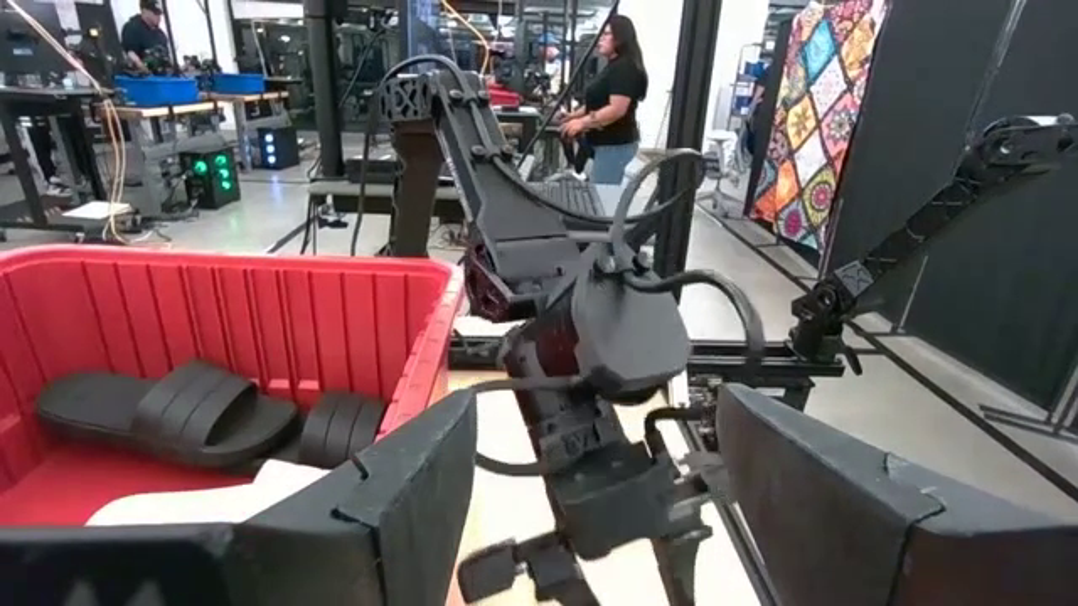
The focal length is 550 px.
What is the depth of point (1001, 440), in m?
2.156
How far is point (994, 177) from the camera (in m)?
0.569
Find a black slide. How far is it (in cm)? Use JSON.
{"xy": [196, 418], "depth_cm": 50.3}
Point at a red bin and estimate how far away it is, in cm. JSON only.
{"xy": [315, 325], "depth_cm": 55.8}
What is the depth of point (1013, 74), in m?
2.268
